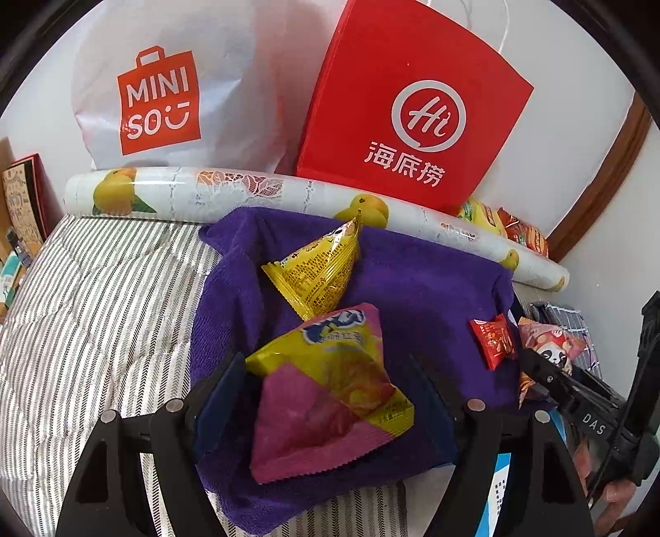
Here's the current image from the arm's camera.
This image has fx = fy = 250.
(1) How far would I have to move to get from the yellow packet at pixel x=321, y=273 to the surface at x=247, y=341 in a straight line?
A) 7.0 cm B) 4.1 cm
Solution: A
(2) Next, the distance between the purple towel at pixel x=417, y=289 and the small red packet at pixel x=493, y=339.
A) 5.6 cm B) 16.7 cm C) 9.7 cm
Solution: C
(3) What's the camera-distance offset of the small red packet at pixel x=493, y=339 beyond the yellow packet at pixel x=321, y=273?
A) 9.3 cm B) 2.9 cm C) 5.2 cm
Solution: B
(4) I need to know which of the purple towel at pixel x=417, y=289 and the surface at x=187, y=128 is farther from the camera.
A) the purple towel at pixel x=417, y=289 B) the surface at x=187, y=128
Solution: A
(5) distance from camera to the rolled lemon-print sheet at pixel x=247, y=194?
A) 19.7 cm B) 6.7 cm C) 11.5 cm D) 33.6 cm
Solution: A
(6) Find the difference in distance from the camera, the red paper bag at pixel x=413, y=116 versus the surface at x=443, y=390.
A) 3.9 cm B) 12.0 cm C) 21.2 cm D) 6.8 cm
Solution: B
